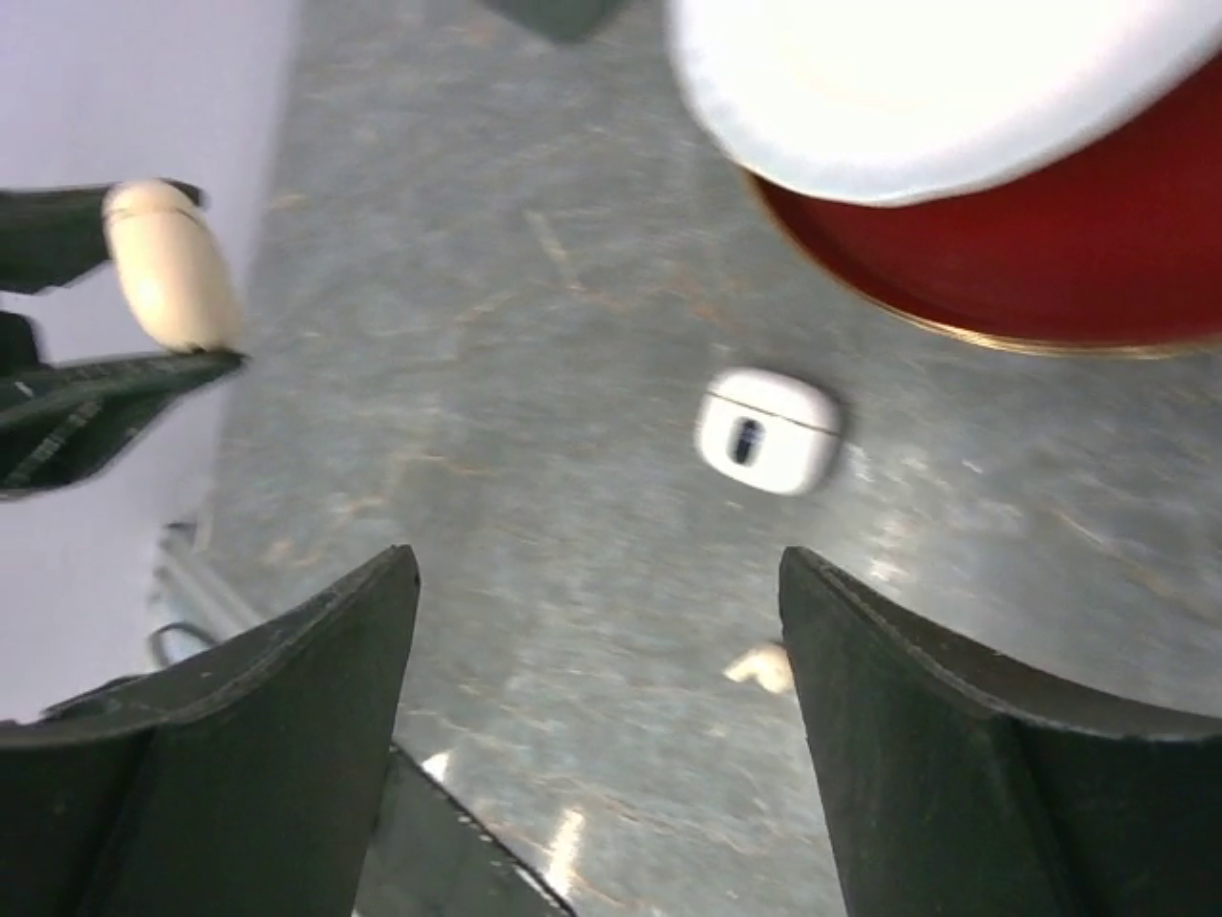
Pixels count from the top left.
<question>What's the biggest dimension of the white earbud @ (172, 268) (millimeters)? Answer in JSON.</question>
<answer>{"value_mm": 45}</answer>
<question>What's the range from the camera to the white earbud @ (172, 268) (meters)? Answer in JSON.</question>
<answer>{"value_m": 0.194}</answer>
